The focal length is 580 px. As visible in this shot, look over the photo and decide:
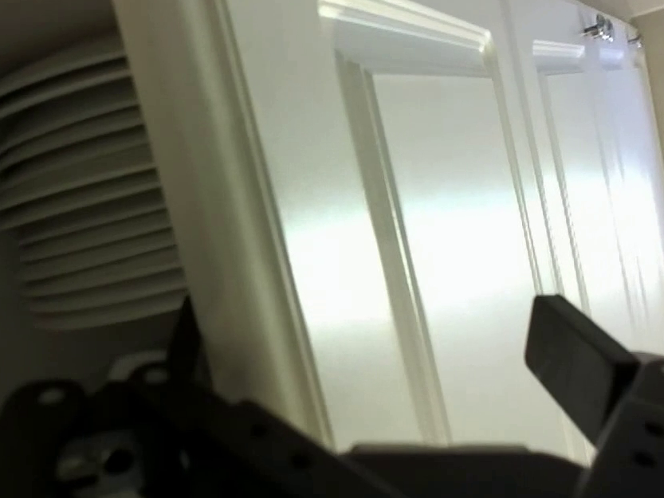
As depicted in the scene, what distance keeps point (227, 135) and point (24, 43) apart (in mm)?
207

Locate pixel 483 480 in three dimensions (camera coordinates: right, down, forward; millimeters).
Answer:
(23, 35, 93)

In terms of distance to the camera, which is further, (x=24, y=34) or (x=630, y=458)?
(x=24, y=34)

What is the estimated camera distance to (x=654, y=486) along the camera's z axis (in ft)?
0.276

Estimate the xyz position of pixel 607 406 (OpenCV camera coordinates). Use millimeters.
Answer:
(59, 34, 134)

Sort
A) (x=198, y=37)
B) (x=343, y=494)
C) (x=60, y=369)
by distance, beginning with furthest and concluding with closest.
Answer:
1. (x=60, y=369)
2. (x=198, y=37)
3. (x=343, y=494)

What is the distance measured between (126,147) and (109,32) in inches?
2.36

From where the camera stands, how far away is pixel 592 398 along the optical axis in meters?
0.138

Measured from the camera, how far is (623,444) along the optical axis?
0.094m

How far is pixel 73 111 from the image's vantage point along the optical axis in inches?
10.57

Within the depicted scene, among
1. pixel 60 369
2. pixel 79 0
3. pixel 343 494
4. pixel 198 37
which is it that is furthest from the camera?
pixel 60 369

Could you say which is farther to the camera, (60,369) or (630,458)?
(60,369)

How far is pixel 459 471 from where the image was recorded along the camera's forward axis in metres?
0.094

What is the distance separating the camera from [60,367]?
1.327 ft

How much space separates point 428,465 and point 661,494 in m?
0.030

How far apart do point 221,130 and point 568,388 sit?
0.334 feet

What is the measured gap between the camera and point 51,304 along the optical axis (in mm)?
300

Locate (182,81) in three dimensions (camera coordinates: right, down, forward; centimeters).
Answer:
(-3.2, -3.6, 12.2)

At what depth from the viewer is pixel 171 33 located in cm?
12.1

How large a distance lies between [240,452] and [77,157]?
0.231 m

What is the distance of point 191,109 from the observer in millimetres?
123

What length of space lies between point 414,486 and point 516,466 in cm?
1.8

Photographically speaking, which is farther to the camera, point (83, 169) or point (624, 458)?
point (83, 169)
